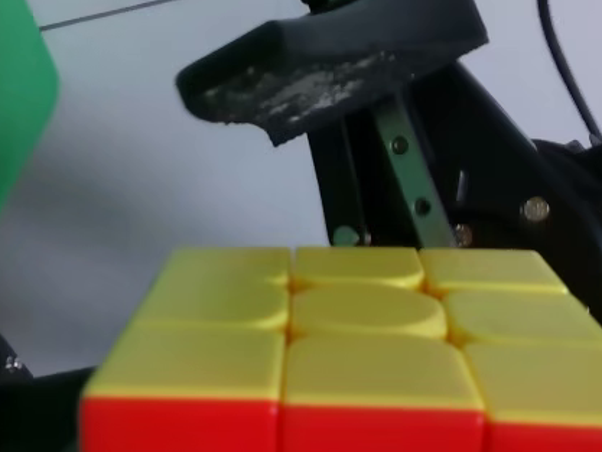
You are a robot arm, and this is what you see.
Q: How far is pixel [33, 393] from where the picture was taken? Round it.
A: 42 cm
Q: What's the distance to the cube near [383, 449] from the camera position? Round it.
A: 8 cm
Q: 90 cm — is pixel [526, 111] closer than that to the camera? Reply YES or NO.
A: YES
